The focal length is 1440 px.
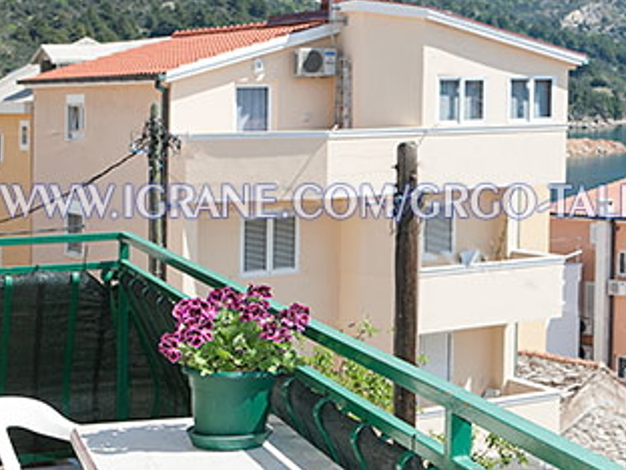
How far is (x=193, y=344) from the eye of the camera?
3146 millimetres

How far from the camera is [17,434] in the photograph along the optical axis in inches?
236

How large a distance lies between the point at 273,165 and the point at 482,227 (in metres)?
5.31

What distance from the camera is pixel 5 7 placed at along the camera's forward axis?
5736 centimetres

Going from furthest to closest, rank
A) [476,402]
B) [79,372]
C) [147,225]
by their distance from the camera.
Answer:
[147,225], [79,372], [476,402]

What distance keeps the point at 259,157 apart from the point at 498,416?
72.0 feet

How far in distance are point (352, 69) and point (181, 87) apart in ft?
10.9

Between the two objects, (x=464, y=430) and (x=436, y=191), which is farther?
(x=436, y=191)

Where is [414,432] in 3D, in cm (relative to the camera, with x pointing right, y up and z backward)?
(19, -37, -269)

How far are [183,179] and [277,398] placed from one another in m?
20.1

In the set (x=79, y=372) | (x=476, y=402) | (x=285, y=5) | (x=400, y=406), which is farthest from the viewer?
(x=285, y=5)

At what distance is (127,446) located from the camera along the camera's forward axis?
10.5 ft

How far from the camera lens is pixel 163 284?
512 centimetres

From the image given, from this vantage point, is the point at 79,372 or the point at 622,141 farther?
the point at 622,141

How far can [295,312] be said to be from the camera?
316 cm

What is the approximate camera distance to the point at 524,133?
2693 cm

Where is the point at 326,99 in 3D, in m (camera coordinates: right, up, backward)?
(0.24, 2.42, -25.94)

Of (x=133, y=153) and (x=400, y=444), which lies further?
(x=133, y=153)

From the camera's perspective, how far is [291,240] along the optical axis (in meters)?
25.7

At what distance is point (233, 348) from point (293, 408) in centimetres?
33

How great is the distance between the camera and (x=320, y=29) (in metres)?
25.6

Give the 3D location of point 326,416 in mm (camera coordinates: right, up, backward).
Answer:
(29, -399, -3160)

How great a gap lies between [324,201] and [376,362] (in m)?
22.5
